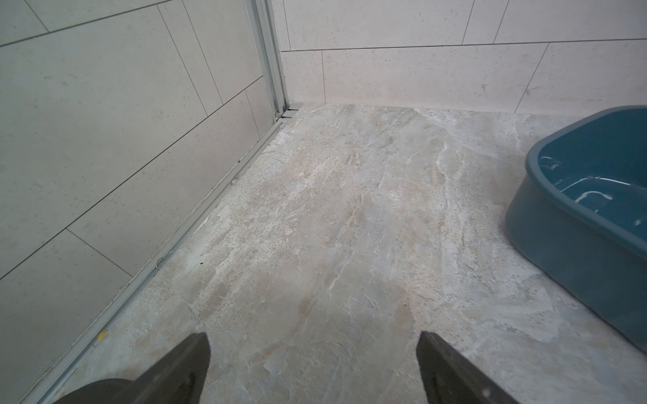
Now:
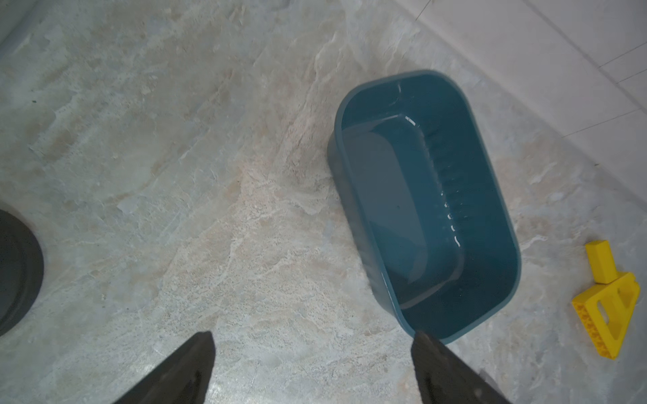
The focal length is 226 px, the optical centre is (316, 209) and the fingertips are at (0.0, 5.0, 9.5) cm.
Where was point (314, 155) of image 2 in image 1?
[492, 250]
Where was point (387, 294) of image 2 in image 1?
out of view
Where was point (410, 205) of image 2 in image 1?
out of view
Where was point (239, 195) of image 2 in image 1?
[413, 325]
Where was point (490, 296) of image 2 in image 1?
out of view
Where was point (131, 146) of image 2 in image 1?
[278, 286]
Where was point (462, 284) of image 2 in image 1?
out of view
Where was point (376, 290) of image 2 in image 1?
out of view
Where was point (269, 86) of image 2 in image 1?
[401, 197]
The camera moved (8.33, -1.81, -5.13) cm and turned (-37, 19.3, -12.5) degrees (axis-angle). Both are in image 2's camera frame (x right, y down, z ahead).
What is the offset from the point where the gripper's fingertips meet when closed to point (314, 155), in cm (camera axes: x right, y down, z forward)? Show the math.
In image 1: (492, 250)
Lens distortion: small
Corrected for the turn = (492, 250) rotated by (37, -19.3, 12.5) degrees = (401, 128)
Disparity in x = 401 - 314 = 87 px
Pixels from centre = 401 - 316 = 85 px
Depth = (focal length * move right - pixels from centre * move ahead) / disparity = (226 * 8.33 - 85 * (-5.13)) / 87 = (1882.58 - (-436.05)) / 87 = 2318.63 / 87 = 26.7 cm
Right of the camera ≈ -0.1 cm
Down from the camera ≈ -6.0 cm
From the fingertips = (right, down, depth) - fingertips = (-0.1, -6.0, 26.7) - (0.0, 5.0, 9.5) = (-0.1, -11.0, 17.2) cm
Would closing now pinch that exact spot? no
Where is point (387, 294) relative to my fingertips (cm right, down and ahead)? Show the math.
In image 1: out of view, so can't triangulate
Depth ≈ 20.1 cm
Right of the camera ≈ 6.4 cm
Down from the camera ≈ 7.1 cm
From the fingertips = (right, down, depth) - fingertips = (6.4, 7.1, 20.1) - (0.0, 5.0, 9.5) = (6.4, 2.1, 10.6) cm
Would closing now pinch that exact spot? no
